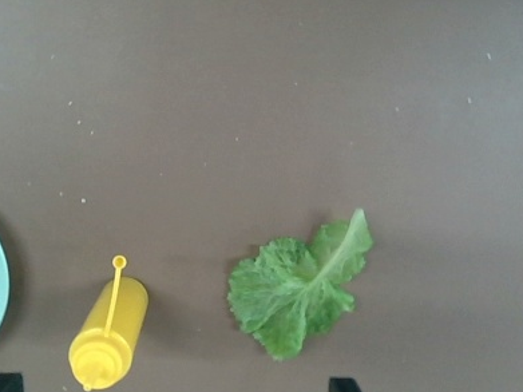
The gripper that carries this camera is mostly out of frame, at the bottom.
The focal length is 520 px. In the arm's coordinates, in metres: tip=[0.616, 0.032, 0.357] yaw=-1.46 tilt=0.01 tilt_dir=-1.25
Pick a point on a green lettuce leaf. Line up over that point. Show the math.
Green lettuce leaf: at (286, 295)
Spot straight below the gripper: (196, 219)
Error right in the image ≈ 0.089 m
Error up in the image ≈ -0.076 m
Image right, in the arm's axes = (cos(yaw), sin(yaw)) = (cos(-1.46), sin(-1.46)) = (0.111, -0.994)
Image up, in the arm's axes = (-sin(yaw), cos(yaw)) = (0.994, 0.111)
Move = error right × image right + error up × image up = 0.089 × (0.111, -0.994) + (-0.076) × (0.994, 0.111) = (-0.066, -0.097) m
Target = tip + move = (0.616, 0.032) + (-0.066, -0.097) = (0.550, -0.065) m
Distance to move = √((-0.066)² + (-0.097)²) = 0.117 m
Already lined up (within 0.02 m)? 0.117 ≥ 0.02, so no
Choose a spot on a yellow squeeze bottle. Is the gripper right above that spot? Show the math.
Yellow squeeze bottle: at (106, 341)
Spot straight below the gripper: (196, 219)
Error right in the image ≈ -0.066 m
Error up in the image ≈ -0.070 m
Image right, in the arm's axes = (cos(yaw), sin(yaw)) = (cos(-1.46), sin(-1.46)) = (0.111, -0.994)
Image up, in the arm's axes = (-sin(yaw), cos(yaw)) = (0.994, 0.111)
Move = error right × image right + error up × image up = -0.066 × (0.111, -0.994) + (-0.070) × (0.994, 0.111) = (-0.077, 0.058) m
Target = tip + move = (0.616, 0.032) + (-0.077, 0.058) = (0.539, 0.090) m
Distance to move = √((-0.077)² + 0.058²) = 0.096 m
Lined up (within 0.02 m)? 0.096 ≥ 0.02, so no
